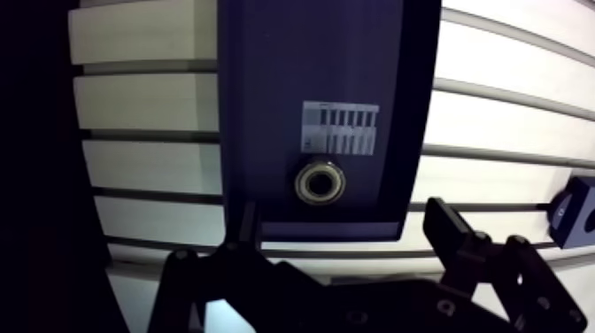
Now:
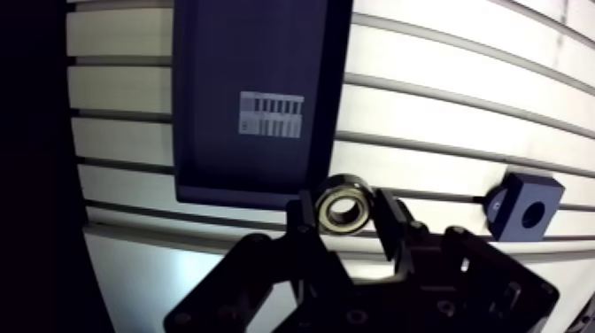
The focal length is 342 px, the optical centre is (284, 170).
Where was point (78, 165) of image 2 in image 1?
[95, 196]
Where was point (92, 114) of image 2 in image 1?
[108, 135]
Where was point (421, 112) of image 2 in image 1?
[499, 119]
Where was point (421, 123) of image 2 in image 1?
[499, 130]
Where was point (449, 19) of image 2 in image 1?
[526, 14]
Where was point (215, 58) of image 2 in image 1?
[271, 60]
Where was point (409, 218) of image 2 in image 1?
on the gripper
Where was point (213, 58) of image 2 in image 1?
[268, 60]
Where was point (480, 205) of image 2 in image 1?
[544, 212]
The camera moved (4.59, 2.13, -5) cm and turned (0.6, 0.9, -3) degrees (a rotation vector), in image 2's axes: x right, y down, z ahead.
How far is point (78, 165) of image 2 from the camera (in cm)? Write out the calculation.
In image 1: (95, 196)
Lens distortion: too large to triangulate
Estimated depth ~ 29.9 cm
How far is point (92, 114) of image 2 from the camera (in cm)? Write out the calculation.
In image 1: (108, 135)
Lens distortion: too large to triangulate
Estimated depth ~ 28.2 cm
